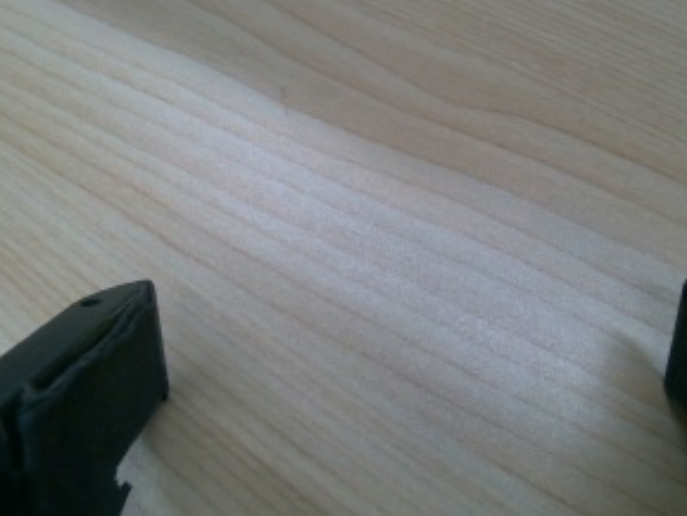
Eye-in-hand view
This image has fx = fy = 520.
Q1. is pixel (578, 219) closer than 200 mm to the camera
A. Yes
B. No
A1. A

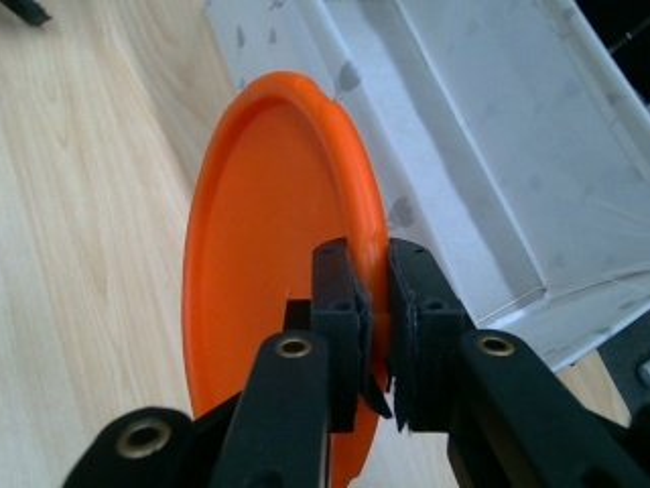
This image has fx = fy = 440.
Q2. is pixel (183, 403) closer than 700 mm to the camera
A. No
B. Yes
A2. B

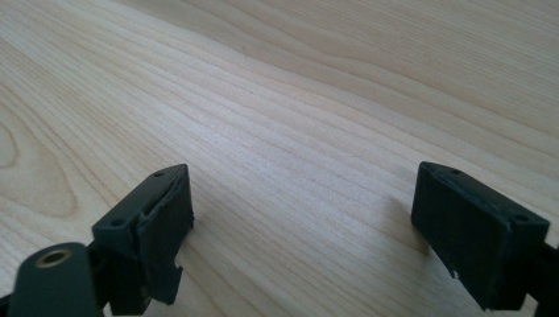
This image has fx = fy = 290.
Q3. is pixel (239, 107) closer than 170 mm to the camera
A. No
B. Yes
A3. B

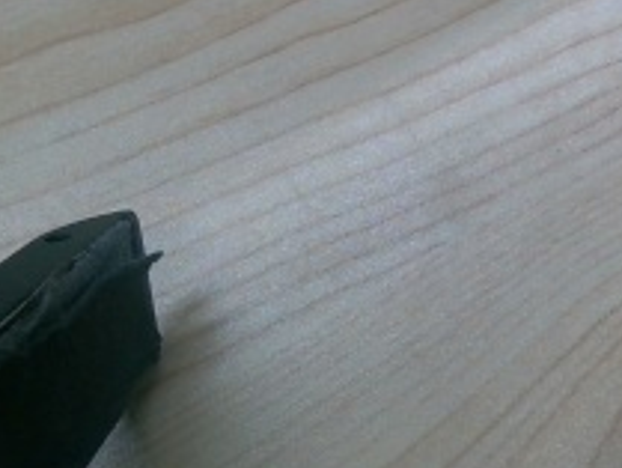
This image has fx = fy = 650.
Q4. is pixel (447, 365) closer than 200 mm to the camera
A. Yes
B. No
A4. A

